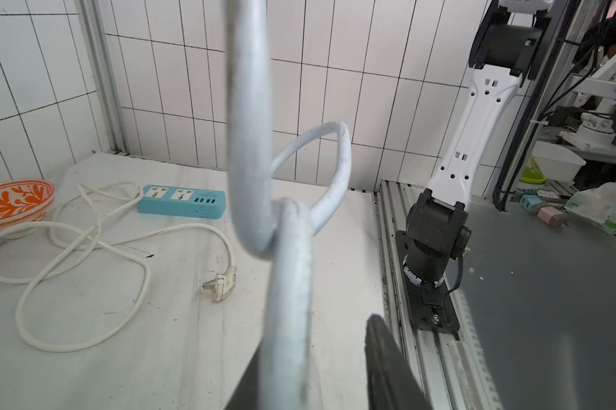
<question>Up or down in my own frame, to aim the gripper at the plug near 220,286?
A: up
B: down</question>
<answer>B</answer>
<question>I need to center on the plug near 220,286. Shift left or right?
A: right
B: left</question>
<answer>B</answer>
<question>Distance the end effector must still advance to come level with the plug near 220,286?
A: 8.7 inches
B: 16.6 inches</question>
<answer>A</answer>
